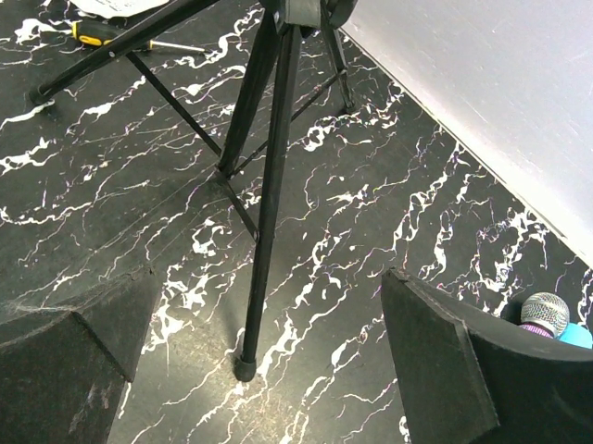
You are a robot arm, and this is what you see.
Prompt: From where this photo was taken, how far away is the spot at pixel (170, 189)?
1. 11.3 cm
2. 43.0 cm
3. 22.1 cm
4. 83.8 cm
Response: 2

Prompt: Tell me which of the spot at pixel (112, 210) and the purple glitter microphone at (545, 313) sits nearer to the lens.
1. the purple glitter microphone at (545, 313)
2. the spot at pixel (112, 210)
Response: 2

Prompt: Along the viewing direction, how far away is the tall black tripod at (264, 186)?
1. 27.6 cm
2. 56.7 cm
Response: 1

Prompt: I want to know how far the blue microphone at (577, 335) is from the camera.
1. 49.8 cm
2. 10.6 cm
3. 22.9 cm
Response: 1

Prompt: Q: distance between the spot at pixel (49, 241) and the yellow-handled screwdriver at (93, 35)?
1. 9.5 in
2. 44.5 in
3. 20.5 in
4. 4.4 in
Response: 1

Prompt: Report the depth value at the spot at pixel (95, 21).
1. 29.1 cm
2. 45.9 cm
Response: 2

